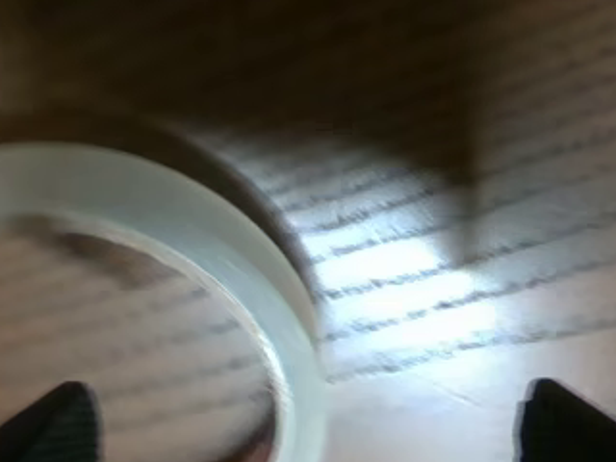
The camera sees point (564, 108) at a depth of 100 millimetres.
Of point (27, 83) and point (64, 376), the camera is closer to point (27, 83).
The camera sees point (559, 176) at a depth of 105 millimetres.
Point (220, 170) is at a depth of 106 millimetres.
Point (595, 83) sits 98 millimetres from the camera.
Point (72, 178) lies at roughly 104 millimetres from the camera.
